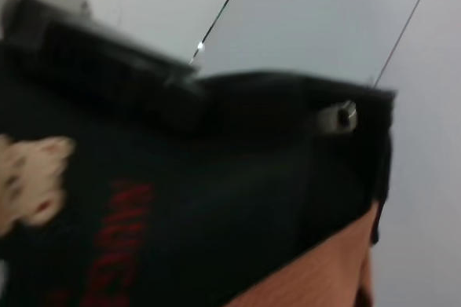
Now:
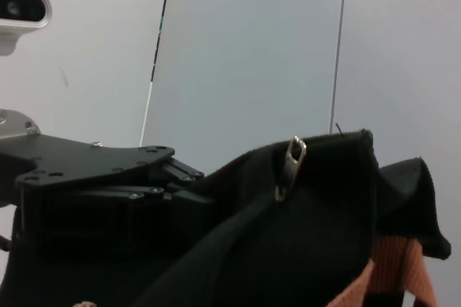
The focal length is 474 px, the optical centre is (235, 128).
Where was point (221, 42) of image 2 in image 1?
[275, 38]
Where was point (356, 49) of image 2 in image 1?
[396, 88]
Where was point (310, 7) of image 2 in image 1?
[369, 35]
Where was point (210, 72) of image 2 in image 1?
[255, 62]
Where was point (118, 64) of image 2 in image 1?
[175, 25]
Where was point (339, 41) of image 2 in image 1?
[384, 75]
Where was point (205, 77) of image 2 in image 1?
[248, 65]
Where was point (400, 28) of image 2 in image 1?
[445, 83]
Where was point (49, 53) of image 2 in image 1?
out of view
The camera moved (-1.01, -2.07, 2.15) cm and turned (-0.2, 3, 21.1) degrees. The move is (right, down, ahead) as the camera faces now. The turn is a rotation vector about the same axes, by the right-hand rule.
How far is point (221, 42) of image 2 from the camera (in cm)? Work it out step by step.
Same point in image 1: (275, 38)
Lens distortion: small
Corrected for the turn = (275, 38) rotated by (0.2, -3, -21.1) degrees = (215, 33)
Parallax in y = 33 - 42 = -9 px, too small to triangulate
Depth by eye: about 81.7 cm
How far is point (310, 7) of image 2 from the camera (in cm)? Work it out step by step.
Same point in image 1: (369, 35)
Lens distortion: small
Corrected for the turn = (369, 35) rotated by (0.2, -3, -21.1) degrees = (301, -3)
Parallax in y = -3 - 7 = -10 px
Pixels from centre = -3 - 128 = -131 px
Depth = (focal length * move down - pixels from centre * move ahead) / parallax = (474 * (-2.07) - (-131) * 2.15) / (-10) = (-981.18 - (-281.65)) / (-10) = -699.53 / (-10) = 70.0 cm
